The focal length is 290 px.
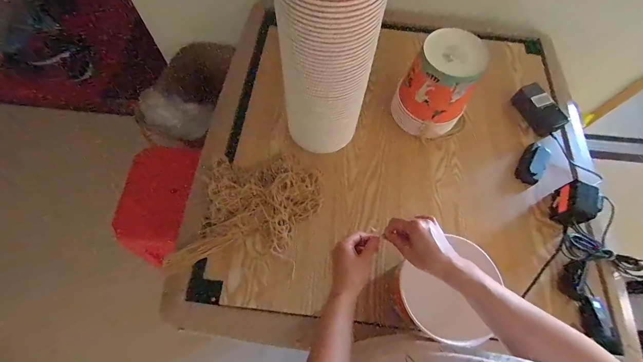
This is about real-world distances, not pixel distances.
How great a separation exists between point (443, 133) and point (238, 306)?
0.599 meters

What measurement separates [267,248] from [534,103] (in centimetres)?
73.4

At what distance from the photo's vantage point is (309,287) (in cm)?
58.1

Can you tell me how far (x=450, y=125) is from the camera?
710 mm

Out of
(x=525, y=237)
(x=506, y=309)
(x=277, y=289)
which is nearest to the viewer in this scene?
(x=506, y=309)

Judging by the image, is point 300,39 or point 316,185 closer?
point 300,39

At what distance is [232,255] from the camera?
592 millimetres

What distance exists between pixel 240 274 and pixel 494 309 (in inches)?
17.08

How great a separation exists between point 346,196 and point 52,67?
1.937ft

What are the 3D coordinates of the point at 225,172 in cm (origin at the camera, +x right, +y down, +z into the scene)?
(-20.8, -1.9, 63.3)

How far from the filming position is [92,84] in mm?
560

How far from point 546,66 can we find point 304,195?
79.1 centimetres

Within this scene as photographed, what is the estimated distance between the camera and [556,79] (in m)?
0.846

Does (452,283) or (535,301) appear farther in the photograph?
(535,301)

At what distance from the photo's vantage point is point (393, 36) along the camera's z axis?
89.3cm

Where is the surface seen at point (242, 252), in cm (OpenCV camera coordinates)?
(-16.1, 14.5, 59.4)

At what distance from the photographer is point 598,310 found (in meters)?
0.559

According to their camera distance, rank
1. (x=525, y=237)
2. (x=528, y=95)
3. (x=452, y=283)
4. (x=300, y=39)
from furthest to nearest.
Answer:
1. (x=528, y=95)
2. (x=525, y=237)
3. (x=300, y=39)
4. (x=452, y=283)

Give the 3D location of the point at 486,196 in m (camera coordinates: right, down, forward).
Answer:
(0.386, 0.035, 0.686)

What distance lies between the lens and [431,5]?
1174 millimetres

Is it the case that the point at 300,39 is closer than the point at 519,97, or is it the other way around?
the point at 300,39

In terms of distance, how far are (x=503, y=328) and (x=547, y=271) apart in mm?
315

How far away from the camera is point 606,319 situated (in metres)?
0.558
